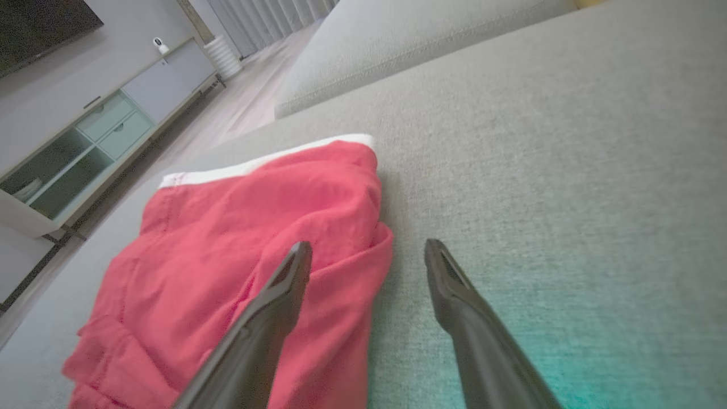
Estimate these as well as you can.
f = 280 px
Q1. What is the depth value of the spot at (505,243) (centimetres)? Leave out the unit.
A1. 12

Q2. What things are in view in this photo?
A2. Red cloth, grey sofa, gripper fingers, low cabinet, dark screen, curtain, floor

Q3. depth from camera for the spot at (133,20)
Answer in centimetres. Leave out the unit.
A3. 231

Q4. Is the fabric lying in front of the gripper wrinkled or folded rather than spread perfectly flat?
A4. Yes, it has visible folds and wrinkles.

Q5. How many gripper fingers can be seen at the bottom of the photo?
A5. There are two gripper fingers.

